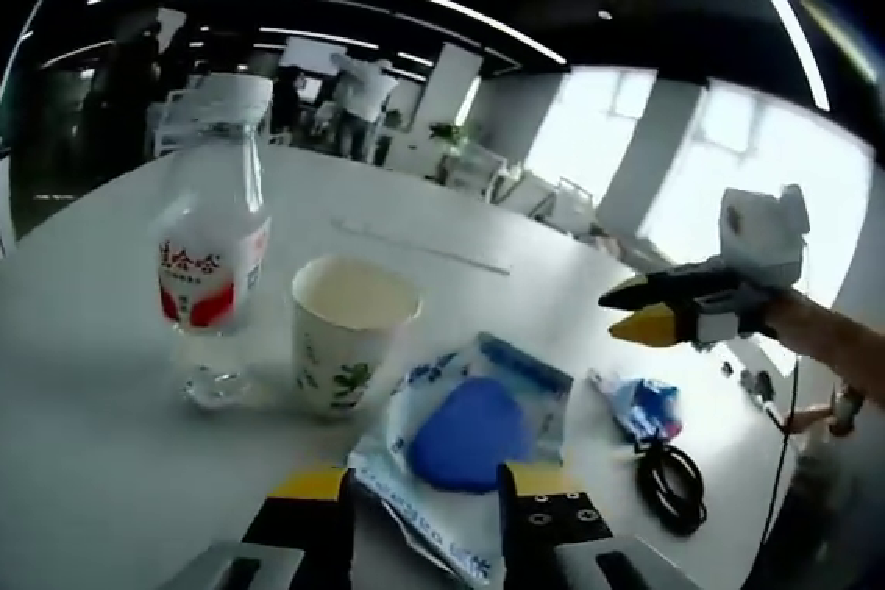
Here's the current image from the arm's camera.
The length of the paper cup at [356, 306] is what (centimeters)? 8.7 cm.
